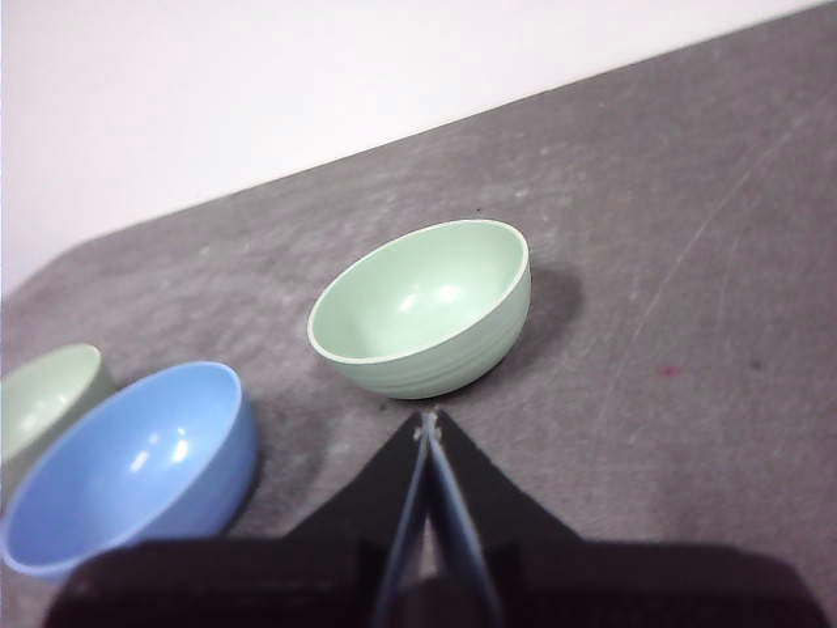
Should a person facing the camera turn right to look at the blue bowl at (x=135, y=463)?
1: no
2: yes
2: yes
Of the two upright gridlines in a rule-of-thirds overlay, which one, left or right, is more distant from the blue bowl at (x=135, y=463)?
1: left
2: right
2: right
